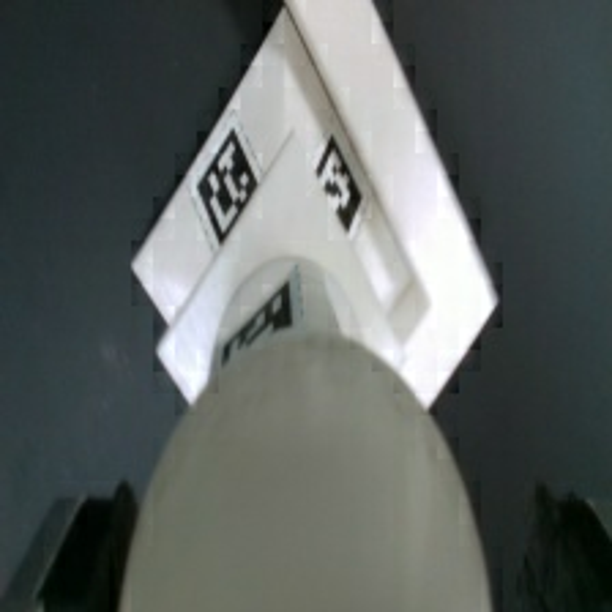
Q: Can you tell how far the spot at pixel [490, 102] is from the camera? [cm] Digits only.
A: 19.5
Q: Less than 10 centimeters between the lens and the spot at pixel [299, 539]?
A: yep
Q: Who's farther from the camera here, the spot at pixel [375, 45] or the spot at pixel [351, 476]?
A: spot at pixel [375, 45]
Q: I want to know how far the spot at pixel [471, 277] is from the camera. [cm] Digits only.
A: 17.7
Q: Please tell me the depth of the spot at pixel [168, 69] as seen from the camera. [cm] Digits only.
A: 17.7
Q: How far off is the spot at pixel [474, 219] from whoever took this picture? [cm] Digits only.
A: 20.4
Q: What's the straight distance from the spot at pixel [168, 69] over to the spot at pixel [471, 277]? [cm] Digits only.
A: 13.3
